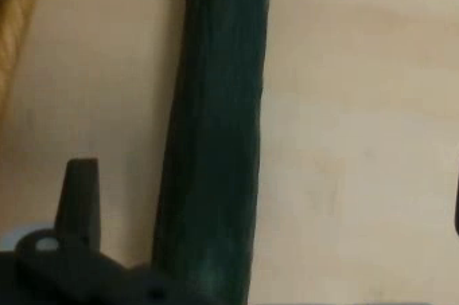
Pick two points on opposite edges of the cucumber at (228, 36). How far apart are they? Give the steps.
True size ~ 3.4 cm
Opposite edges: (183, 32), (265, 40)
Size in pixels = sqrt((265 - 183)**2 + (40 - 32)**2) = 82 px
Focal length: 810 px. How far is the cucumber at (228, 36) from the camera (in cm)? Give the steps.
Distance = focal length * true size / size in pixels = 810 * 3.4 / 82 = 33.6 cm
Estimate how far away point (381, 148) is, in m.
0.348
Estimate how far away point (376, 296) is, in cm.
33.2
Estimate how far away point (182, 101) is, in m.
0.328
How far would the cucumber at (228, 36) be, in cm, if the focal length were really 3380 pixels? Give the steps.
Distance = focal length * true size / size in pixels = 3380 * 3.4 / 82 = 140.1 cm
